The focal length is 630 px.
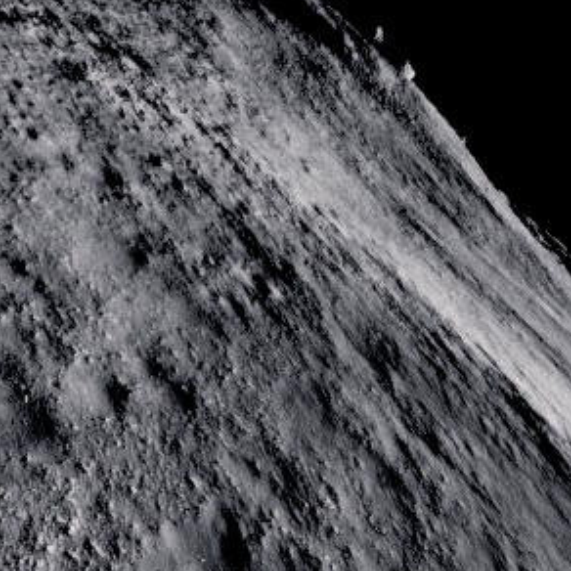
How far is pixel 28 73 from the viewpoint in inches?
593

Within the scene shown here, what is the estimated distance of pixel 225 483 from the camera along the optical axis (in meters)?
8.03

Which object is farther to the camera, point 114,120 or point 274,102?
point 274,102

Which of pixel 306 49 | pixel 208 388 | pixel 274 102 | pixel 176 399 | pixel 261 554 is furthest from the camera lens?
pixel 306 49

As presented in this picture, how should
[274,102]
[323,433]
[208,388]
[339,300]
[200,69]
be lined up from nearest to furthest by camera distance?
[208,388] → [323,433] → [339,300] → [200,69] → [274,102]

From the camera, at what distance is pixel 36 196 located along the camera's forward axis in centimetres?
1061

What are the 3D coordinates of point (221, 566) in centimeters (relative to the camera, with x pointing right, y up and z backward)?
(-67, -315, -701)

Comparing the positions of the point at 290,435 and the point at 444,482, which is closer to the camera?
the point at 290,435

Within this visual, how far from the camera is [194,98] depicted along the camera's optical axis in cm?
2643

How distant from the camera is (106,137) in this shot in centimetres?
1489

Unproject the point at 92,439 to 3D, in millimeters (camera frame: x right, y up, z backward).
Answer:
(-2119, -1750, -7328)

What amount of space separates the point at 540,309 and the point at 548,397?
2789 centimetres

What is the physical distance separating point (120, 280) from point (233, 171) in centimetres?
1049

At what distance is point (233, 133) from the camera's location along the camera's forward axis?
1010 inches

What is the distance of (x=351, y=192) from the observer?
34126mm

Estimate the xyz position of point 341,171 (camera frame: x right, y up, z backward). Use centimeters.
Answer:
(357, 683, -3796)

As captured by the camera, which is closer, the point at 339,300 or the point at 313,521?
the point at 313,521

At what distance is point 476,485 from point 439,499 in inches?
72.3

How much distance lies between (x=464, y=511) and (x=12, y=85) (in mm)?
12355

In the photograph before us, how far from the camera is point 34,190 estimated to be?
35.2 feet

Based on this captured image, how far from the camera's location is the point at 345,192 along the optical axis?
32.9 meters

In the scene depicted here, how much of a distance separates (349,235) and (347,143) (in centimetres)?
2616

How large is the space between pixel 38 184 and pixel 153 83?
13.8 meters
